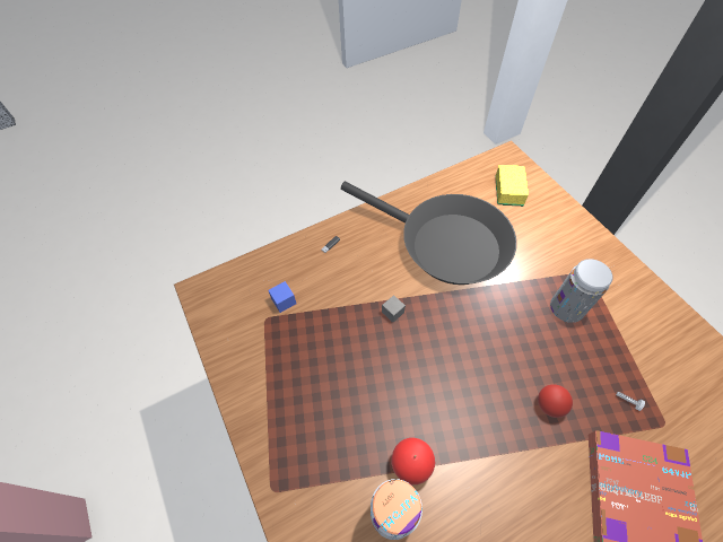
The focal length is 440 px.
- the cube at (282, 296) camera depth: 88.4 centimeters
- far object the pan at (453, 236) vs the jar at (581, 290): the pan
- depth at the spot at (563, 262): 96.0 centimeters
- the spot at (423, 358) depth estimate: 84.7 centimeters
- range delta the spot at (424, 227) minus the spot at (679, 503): 33.4 centimeters
